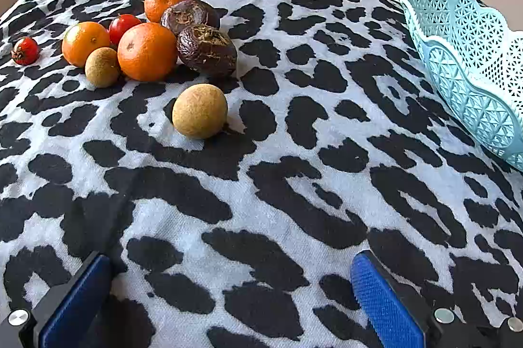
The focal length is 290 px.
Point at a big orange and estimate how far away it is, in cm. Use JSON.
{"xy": [148, 54], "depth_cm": 16.1}
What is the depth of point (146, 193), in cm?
12.8
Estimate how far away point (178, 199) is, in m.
0.13
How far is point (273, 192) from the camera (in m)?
0.13
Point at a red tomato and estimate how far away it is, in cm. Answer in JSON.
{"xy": [124, 22], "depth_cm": 19.1}
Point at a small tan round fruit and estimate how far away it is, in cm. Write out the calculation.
Location: (198, 117)
Edges: (172, 111), (227, 111)
Apparent size = 227 - 172 = 55 px
Real size ~ 2.7 cm
Distance = focal length * real size / apparent size = 290 * 2.7 / 55 = 14.2 cm
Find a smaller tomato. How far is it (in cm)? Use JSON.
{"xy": [26, 50], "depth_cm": 20.0}
